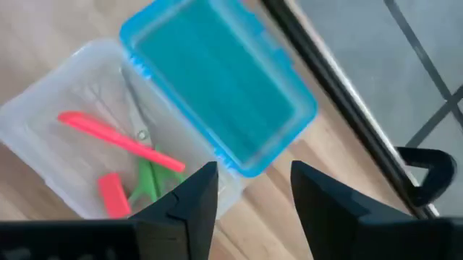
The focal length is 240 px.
Query: If arms enter from the left and right edges of the photo and the nearer arm always does the grasp, should the right arm take the green-handled scissors?
Result: No
Query: Does hugging the right side of the frame give more or less clearance from the green-handled scissors than hugging the left side?
Result: More
